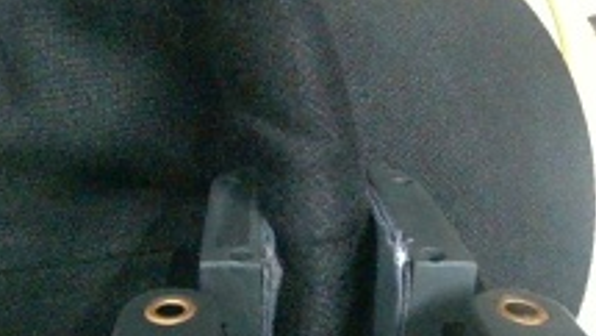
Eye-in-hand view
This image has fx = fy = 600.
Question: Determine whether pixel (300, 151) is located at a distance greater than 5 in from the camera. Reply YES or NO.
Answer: NO.

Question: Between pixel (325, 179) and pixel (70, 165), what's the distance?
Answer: Roughly 5.2 cm.

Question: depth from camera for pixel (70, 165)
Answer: Roughly 11.2 cm.

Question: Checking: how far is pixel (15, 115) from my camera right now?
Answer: Roughly 10.7 cm.

